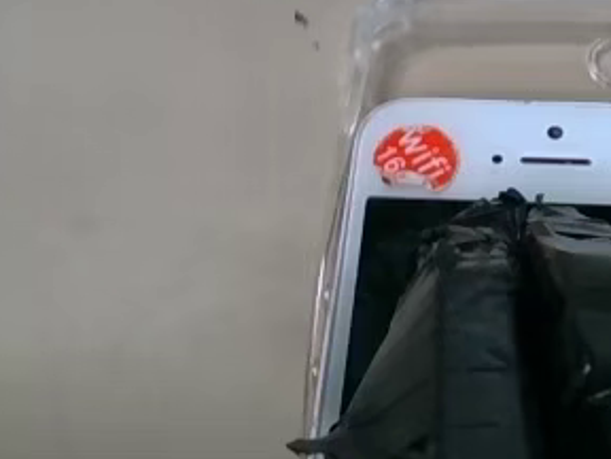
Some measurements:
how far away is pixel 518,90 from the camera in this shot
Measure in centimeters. 13 centimetres.
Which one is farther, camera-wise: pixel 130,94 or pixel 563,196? Pixel 130,94.
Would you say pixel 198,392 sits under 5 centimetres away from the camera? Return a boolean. False
